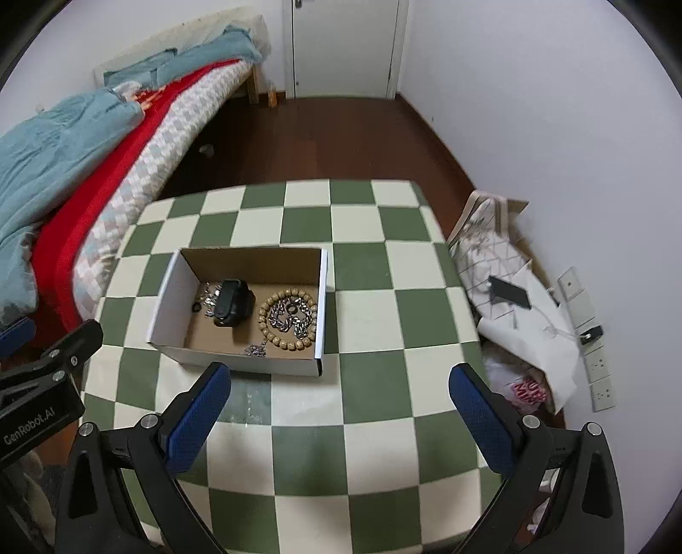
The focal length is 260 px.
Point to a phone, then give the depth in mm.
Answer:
(510,292), 636 mm

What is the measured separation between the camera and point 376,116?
161.3 centimetres

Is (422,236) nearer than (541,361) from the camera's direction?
Yes

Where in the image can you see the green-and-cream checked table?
[375,307]

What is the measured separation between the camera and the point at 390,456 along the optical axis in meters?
0.237

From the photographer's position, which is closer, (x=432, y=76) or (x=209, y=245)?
(x=209, y=245)

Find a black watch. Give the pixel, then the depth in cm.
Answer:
[232,301], 26.6 cm

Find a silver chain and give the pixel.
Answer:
(292, 318)

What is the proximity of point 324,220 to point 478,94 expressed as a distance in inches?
44.97

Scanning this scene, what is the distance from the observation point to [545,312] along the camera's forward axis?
1.941 ft

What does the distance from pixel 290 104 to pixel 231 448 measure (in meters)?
2.244

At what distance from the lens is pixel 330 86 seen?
1.748 metres

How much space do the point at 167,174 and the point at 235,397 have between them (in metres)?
0.638

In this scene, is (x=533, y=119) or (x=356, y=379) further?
(x=533, y=119)

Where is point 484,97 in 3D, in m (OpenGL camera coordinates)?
(0.659, 0.872, -0.817)

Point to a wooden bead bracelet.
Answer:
[290,343]

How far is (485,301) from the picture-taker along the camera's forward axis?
2.155 ft

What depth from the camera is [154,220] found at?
0.398 meters

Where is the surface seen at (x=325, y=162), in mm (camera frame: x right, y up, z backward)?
(-73, 659, -1245)

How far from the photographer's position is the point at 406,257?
370 millimetres

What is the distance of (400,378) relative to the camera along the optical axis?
28.2 centimetres

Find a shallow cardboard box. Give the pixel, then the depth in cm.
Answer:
[171, 298], 25.9 cm

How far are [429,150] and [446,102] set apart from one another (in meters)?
0.340
